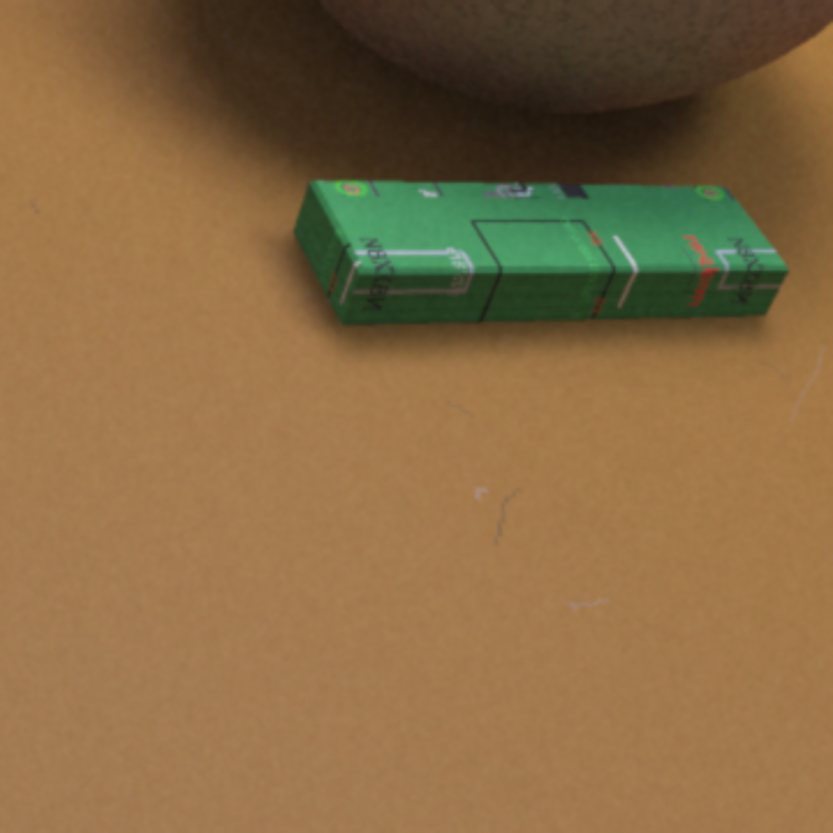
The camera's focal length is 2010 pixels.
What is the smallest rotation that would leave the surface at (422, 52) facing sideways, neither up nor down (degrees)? 44°
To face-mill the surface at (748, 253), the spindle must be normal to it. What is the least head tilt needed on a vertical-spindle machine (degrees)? 1°
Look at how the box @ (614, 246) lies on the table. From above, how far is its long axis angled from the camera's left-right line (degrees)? 23°
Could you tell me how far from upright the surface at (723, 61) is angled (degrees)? 28°
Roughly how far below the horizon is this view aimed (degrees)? 38°
